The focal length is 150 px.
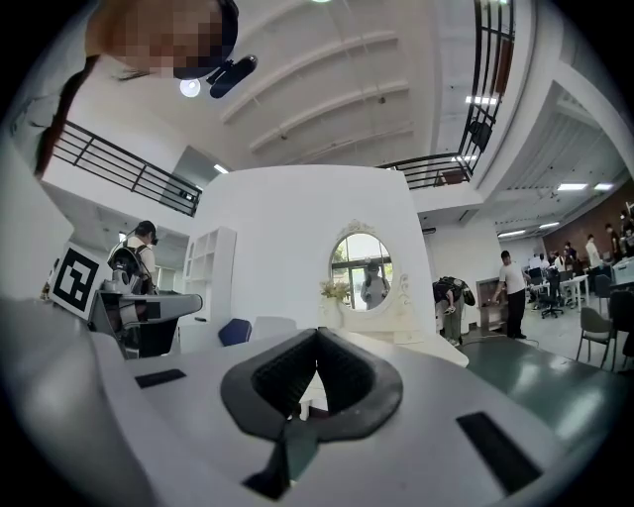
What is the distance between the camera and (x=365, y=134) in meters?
3.918

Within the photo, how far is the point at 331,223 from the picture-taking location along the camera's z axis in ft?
3.881

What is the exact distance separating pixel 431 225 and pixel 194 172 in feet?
19.707

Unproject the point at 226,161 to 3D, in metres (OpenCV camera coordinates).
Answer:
(-2.787, -2.875, 3.749)

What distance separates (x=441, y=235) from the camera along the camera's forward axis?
111.44 inches

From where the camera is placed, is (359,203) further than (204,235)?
No

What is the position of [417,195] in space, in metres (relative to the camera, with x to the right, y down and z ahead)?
(1.741, -1.036, 2.209)

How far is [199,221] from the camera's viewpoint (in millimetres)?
2540

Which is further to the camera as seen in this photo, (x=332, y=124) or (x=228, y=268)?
(x=332, y=124)

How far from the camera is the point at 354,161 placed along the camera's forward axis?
16.090 ft

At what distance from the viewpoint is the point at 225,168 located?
383.9cm

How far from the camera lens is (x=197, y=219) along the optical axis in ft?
8.681

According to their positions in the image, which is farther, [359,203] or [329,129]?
[329,129]

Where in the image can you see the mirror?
[360, 269]

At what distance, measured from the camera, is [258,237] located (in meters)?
1.557

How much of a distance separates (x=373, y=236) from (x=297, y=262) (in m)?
0.642

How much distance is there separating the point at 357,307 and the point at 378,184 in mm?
962

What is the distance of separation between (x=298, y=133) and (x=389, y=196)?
467.8cm
